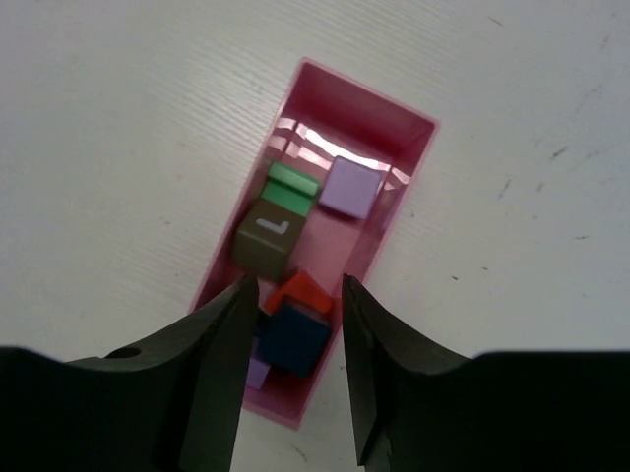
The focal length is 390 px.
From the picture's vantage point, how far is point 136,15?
246 millimetres

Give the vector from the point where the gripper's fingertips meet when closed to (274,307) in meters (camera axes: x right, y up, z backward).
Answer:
(-0.016, -0.020, -0.064)

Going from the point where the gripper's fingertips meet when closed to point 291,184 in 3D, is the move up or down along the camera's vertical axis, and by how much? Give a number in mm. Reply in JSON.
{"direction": "up", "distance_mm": 50}

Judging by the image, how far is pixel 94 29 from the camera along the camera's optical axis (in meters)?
0.245

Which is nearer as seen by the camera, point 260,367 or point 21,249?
point 260,367

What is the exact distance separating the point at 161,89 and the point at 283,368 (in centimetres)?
19.1

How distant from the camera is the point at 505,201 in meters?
0.260

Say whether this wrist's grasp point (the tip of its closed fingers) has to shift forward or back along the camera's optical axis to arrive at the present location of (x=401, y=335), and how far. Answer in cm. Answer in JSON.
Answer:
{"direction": "back", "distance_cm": 6.0}

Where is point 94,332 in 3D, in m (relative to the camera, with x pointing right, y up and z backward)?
(-0.149, -0.062, -0.258)

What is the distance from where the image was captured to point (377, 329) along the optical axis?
92 millimetres

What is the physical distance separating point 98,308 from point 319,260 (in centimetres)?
15.2

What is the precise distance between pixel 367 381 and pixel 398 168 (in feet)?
0.575

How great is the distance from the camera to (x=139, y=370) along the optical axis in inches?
2.23

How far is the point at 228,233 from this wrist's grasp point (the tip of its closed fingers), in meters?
0.058

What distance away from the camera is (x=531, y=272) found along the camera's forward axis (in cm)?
26.4

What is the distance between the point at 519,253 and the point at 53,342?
32.3 cm

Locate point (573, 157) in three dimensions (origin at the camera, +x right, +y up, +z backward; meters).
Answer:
(0.176, 0.057, -0.260)

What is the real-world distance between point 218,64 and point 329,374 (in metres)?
0.220

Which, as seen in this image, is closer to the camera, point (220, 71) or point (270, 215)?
point (270, 215)

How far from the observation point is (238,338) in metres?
0.113

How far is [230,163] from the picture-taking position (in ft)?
0.832

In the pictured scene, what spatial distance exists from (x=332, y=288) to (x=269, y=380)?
0.075 m

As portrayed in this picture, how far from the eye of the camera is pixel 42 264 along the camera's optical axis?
0.254 metres

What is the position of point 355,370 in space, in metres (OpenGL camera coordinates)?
(0.010, -0.033, -0.098)

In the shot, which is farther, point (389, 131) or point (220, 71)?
point (220, 71)
